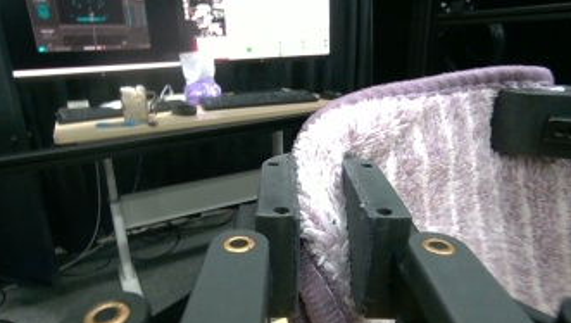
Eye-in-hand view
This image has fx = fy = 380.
please estimate depth for pixel x=333, y=159
A rough figure will do. 10 cm
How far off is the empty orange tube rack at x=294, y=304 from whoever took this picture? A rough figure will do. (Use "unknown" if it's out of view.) unknown
What distance is the towel at x=466, y=183 from the camera at? A rough figure will do. (Use "unknown" if it's out of view.) 14 cm
Determine the distance from pixel x=237, y=25 to pixel x=128, y=237. A rough figure will do. 122 cm
